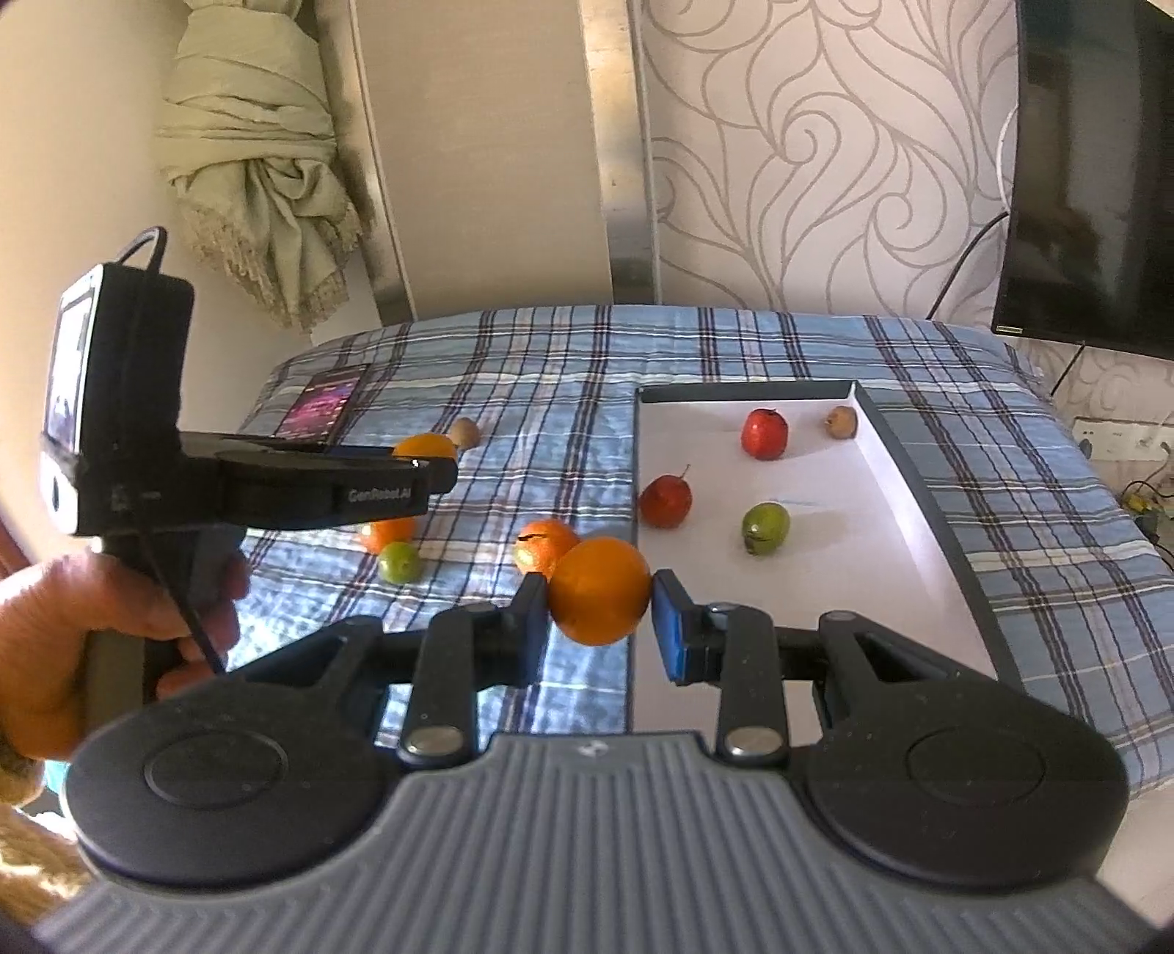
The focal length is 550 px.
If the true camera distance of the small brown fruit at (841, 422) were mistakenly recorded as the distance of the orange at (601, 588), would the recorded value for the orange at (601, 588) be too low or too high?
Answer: Too high.
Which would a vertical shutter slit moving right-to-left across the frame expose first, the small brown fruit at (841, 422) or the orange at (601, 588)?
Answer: The small brown fruit.
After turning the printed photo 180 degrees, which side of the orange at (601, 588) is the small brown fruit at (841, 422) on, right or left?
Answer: Left.
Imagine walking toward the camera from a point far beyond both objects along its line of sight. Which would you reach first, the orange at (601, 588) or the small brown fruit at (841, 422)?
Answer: The small brown fruit.
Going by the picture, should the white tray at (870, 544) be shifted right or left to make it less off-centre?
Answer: Left.
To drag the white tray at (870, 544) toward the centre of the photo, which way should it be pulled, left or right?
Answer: Left.
